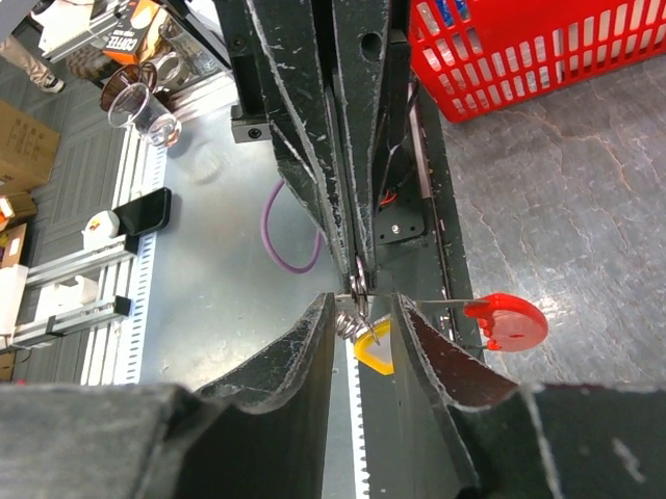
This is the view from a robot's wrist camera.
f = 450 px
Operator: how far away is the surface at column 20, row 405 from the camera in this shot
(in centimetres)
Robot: 3.5 centimetres
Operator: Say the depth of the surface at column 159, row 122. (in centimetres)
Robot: 83.2 centimetres
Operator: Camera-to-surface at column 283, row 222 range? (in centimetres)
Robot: 65.3 centimetres
